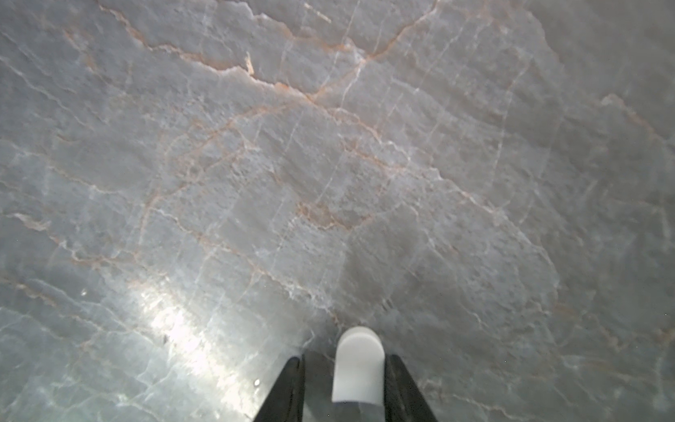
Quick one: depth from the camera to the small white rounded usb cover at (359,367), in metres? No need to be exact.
0.09 m
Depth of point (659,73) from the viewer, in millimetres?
94 mm
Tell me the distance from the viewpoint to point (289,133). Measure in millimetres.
100 mm
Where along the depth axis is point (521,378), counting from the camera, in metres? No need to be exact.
0.09 m
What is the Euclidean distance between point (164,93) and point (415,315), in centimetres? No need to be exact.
12 cm
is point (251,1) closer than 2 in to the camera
no
